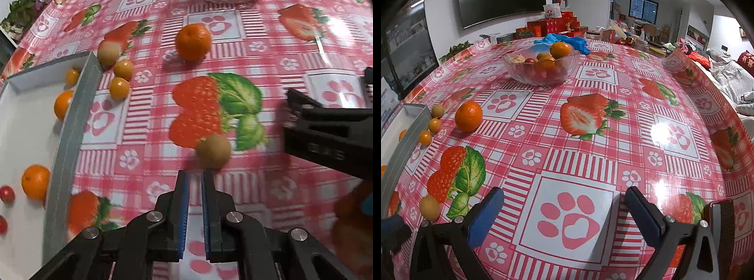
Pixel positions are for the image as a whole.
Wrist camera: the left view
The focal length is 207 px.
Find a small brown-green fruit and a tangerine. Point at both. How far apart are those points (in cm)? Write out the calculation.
Small brown-green fruit: at (213, 151), depth ≈ 14.9 cm
Tangerine: at (193, 41), depth ≈ 19.7 cm
Gap in the image plane ≈ 10.3 cm
Depth gap = 19.7 - 14.9 = 4.8 cm
Straight-line distance = sqrt(gap in the image plane^2 + depth gap^2) = sqrt(10.3^2 + 4.8^2) = 11.4 cm
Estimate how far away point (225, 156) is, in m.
0.152
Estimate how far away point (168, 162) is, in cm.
17.2
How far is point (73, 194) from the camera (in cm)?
17.1
